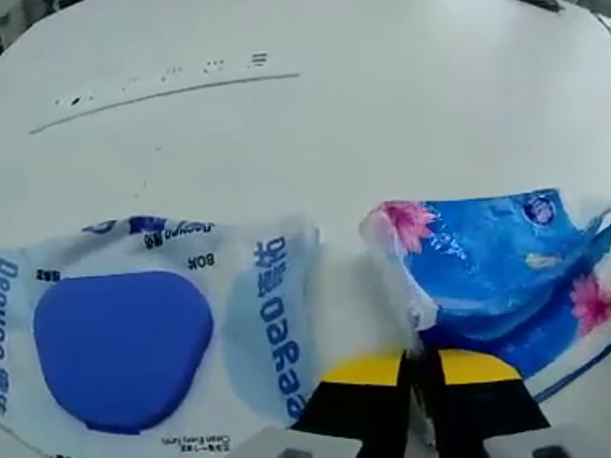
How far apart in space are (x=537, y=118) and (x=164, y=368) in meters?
0.324

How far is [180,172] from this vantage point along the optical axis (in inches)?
8.10

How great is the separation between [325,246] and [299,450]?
0.385 feet

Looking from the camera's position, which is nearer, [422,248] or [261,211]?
[422,248]

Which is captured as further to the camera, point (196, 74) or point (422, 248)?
point (196, 74)

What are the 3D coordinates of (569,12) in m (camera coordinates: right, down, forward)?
(0.661, -0.597, 0.563)

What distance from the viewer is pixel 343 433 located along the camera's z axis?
6.5 centimetres

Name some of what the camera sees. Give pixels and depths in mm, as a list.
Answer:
- white table (346, 32): 326 mm
- long white power strip (161, 87): 269 mm
- blue flower-printed tissue pack (499, 273): 119 mm

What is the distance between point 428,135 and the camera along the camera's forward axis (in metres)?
0.219

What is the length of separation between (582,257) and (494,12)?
1.723 ft

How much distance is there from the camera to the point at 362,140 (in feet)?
0.709

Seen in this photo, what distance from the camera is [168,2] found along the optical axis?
437mm

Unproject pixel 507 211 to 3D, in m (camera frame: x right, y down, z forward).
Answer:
(0.092, -0.007, 0.136)

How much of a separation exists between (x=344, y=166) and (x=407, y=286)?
11.0 cm

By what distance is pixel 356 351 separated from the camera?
13.9 cm

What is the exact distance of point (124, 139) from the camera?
230 millimetres

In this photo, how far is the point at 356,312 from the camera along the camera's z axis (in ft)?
0.490

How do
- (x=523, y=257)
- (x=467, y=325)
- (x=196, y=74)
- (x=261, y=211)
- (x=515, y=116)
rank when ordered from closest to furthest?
(x=467, y=325) → (x=523, y=257) → (x=261, y=211) → (x=515, y=116) → (x=196, y=74)
